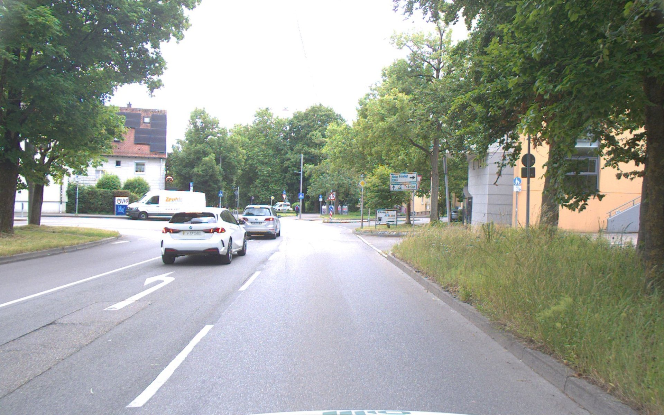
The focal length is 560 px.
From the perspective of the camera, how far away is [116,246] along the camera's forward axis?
2219 cm

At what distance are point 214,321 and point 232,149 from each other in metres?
65.0

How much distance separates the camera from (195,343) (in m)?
6.43

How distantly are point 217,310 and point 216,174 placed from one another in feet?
201

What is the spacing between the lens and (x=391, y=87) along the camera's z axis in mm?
29408

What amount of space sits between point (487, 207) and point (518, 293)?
2992cm

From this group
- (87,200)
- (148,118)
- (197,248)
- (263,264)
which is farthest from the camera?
(148,118)

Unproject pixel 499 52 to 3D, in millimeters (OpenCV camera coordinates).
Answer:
(2058, -1828, 7075)

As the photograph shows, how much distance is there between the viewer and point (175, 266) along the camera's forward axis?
14.7 m

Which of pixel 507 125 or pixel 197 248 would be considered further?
pixel 197 248

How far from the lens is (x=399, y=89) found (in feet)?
95.3

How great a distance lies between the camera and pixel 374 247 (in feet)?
72.3

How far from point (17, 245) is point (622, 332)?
1820 centimetres

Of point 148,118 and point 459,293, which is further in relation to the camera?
point 148,118

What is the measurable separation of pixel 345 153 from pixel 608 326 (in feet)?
142

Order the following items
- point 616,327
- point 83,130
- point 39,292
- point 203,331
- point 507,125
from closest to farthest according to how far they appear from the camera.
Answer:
point 616,327
point 203,331
point 507,125
point 39,292
point 83,130

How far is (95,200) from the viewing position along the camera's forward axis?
49610 mm

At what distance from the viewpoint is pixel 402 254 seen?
1537 centimetres

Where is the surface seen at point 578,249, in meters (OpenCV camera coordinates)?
(5.52, 1.00, 12.81)

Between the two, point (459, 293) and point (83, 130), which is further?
point (83, 130)

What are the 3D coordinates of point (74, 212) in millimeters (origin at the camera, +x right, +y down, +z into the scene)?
(-22876, 694, 48537)

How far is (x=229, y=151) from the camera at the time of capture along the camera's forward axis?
70982 mm

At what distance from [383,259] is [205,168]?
176 ft
